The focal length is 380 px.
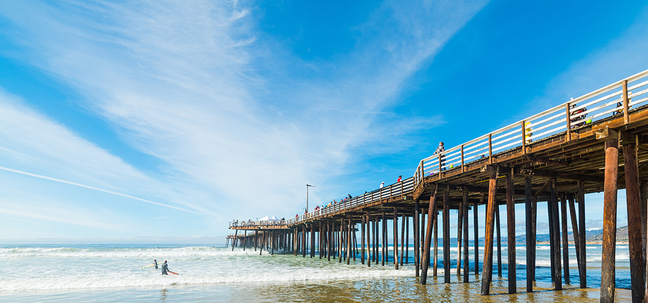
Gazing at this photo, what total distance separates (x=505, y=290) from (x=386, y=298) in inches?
202

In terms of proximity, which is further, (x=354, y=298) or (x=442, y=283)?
(x=442, y=283)

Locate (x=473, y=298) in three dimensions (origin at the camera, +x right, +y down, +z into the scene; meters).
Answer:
(5.53, 5.43, 14.05)

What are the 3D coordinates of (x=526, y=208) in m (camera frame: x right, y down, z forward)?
(8.50, 2.36, 15.69)

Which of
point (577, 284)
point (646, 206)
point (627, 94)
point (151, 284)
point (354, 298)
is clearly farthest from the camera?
point (151, 284)

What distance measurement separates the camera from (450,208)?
28.7 meters

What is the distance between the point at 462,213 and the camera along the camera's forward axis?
21.9m

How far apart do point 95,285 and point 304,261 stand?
21986mm

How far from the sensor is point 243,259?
156 feet

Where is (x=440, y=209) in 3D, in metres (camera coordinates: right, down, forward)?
(9.04, 4.46, 29.32)

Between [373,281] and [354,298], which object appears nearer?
[354,298]

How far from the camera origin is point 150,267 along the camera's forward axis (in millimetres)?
32299

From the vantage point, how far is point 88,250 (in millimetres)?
81376

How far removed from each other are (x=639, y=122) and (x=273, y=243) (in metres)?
54.6

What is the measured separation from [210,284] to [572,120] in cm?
1910

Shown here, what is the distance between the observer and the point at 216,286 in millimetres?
20739

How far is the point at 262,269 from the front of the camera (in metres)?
31.8

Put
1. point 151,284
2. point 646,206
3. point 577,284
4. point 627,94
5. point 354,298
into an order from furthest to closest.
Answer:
1. point 151,284
2. point 577,284
3. point 354,298
4. point 646,206
5. point 627,94

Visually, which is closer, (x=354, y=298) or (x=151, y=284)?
(x=354, y=298)

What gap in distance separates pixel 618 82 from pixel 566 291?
9964mm

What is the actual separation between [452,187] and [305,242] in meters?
34.1

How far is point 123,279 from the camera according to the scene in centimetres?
2329

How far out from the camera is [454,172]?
16.4 m
